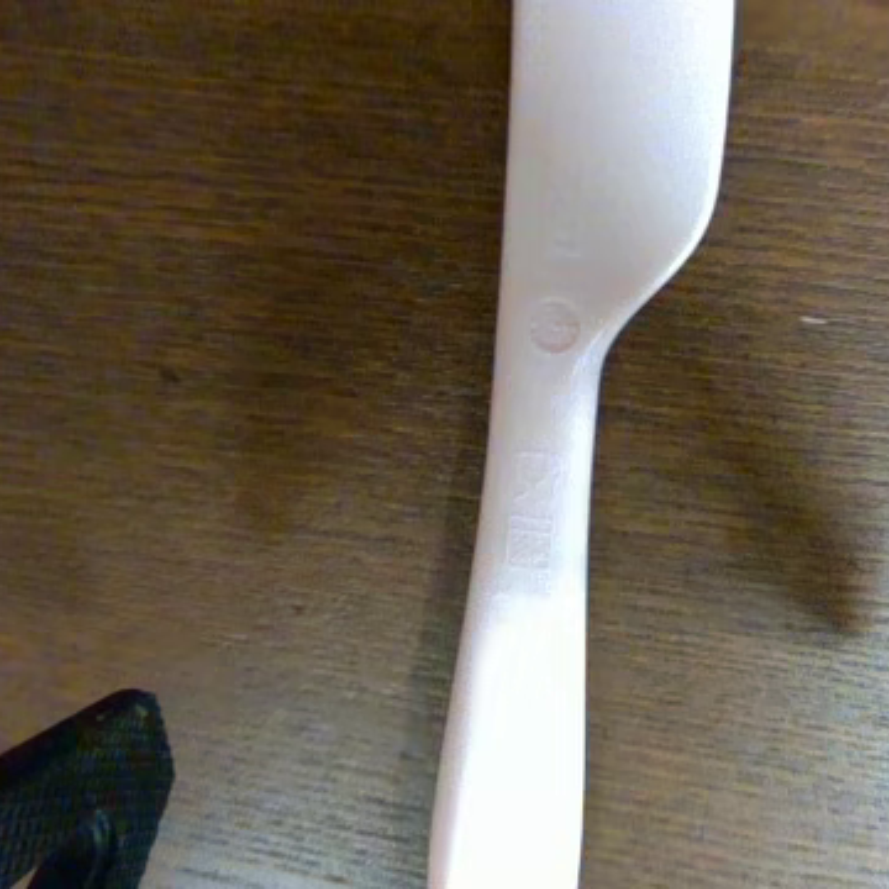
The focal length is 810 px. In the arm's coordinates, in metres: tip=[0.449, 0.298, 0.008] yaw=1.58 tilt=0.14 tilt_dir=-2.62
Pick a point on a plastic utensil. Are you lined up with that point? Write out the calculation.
Plastic utensil: at (564, 445)
Where the gripper would land: (552, 678)
Error right in the image ≈ 0.001 m
Error up in the image ≈ 0.032 m
Image right, in the arm's axes = (cos(yaw), sin(yaw)) = (cos(1.58), sin(1.58)) = (-0.009, 1.000)
Image up, in the arm's axes = (-sin(yaw), cos(yaw)) = (-1.000, -0.009)
Move = error right * image right + error up * image up = 0.001 * (-0.009, 1.000) + 0.032 * (-1.000, -0.009) = (-0.032, 0.001) m
Goal = tip + move = (0.449, 0.298) + (-0.032, 0.001) = (0.417, 0.299) m
Distance to move = sqrt((-0.032)^2 + 0.001^2) = 0.032 m
Lined up (within 0.02 m)? 0.032 >= 0.02, so no
